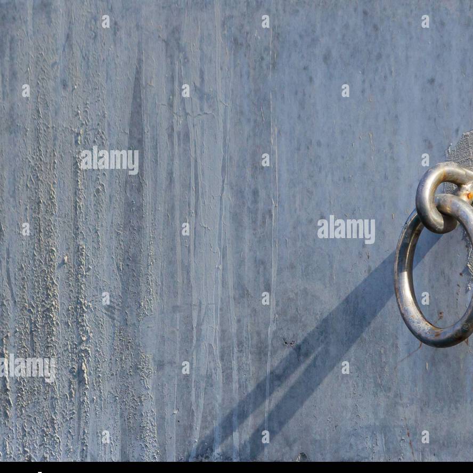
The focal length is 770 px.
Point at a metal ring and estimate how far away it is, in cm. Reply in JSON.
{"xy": [408, 274], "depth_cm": 76.3}
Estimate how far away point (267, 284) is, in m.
0.836
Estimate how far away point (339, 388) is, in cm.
83.2
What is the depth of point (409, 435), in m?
0.829
